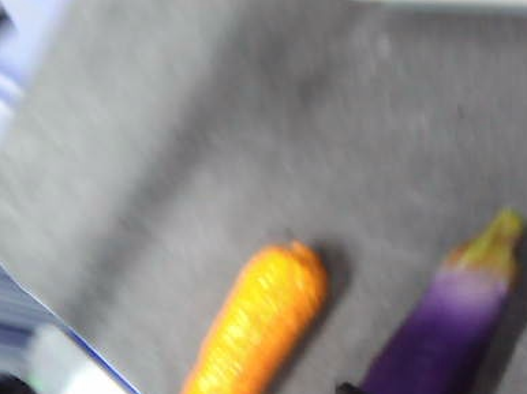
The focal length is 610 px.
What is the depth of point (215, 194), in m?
0.465
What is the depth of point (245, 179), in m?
0.447
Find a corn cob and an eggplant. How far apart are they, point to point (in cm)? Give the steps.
Corn cob: at (255, 337), depth: about 34.9 cm
Eggplant: at (426, 349), depth: about 27.6 cm
Gap across the image: about 6.8 cm
Depth gap = 34.9 - 27.6 = 7.3 cm
Total distance = sqrt(gap across the image^2 + depth gap^2) = sqrt(6.8^2 + 7.3^2) = 10.0 cm
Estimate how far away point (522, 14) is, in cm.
34.1
